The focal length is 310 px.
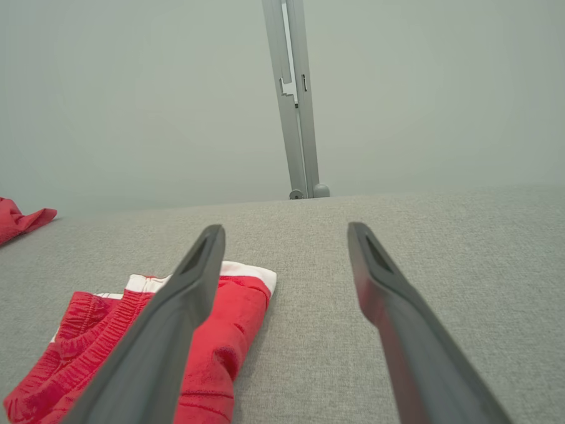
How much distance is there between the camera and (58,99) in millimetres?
737

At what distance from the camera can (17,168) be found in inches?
33.62

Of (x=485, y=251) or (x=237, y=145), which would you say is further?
(x=237, y=145)

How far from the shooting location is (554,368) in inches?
7.69

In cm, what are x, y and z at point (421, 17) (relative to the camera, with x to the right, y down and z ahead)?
(26.4, -37.1, 57.9)

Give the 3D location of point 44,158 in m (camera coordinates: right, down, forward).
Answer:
(-0.666, -0.148, 0.828)

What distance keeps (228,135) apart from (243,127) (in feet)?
0.137

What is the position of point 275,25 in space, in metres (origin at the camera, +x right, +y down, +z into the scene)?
(-0.015, -0.377, 0.614)

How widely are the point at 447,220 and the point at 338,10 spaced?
18.71 inches

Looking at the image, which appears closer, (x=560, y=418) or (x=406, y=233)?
(x=560, y=418)

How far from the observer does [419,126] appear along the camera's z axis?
2.224 feet

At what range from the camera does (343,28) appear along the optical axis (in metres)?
0.606

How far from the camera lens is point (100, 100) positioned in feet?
2.384

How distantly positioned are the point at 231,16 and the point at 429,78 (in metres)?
0.422

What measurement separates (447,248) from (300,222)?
164 millimetres

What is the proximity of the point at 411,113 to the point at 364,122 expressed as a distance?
0.097 m

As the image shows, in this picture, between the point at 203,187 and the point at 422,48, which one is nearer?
the point at 422,48

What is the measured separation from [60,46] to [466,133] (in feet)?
3.066

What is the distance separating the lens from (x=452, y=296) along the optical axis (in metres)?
0.254

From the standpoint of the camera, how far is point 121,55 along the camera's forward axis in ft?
2.198

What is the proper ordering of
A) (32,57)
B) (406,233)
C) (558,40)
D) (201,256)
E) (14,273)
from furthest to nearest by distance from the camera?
(32,57) → (558,40) → (14,273) → (406,233) → (201,256)

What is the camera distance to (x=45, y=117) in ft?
2.508

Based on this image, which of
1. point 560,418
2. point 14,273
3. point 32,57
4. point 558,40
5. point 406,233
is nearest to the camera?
point 560,418
